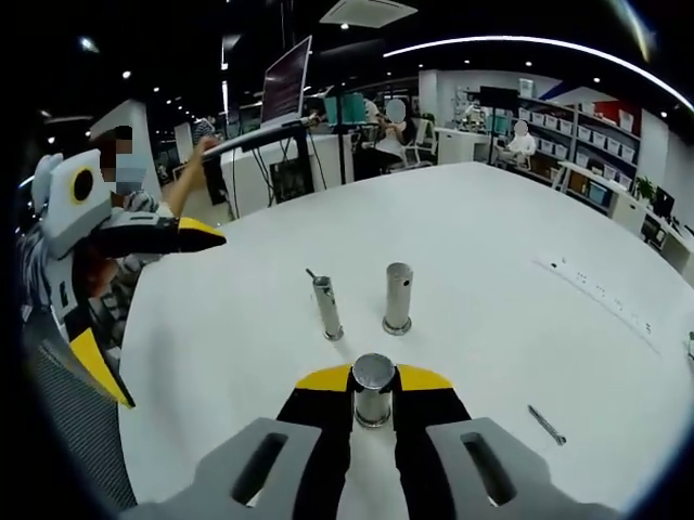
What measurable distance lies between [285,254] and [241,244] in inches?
3.99

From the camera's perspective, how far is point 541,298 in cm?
20.9

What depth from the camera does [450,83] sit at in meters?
4.178

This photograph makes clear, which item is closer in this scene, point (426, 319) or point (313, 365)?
point (313, 365)

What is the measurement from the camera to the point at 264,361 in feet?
0.577

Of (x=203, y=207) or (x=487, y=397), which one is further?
(x=203, y=207)

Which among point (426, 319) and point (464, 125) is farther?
point (464, 125)

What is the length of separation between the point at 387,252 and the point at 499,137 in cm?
409.8

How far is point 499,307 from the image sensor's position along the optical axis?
20.9 centimetres

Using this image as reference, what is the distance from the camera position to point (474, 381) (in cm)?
14.9

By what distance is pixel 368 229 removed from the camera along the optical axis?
0.355 metres

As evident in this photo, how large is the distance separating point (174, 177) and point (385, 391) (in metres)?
5.640

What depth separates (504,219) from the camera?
0.378m

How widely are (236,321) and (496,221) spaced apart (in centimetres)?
43.7

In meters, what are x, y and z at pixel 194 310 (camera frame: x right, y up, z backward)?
(-0.206, -0.056, -0.224)

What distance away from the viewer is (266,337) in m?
0.197

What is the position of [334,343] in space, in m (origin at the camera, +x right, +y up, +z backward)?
(-0.023, -0.069, -0.191)

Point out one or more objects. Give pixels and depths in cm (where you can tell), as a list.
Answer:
- loose cotter pin [545, 425]
- table [488, 326]: 19.1 cm
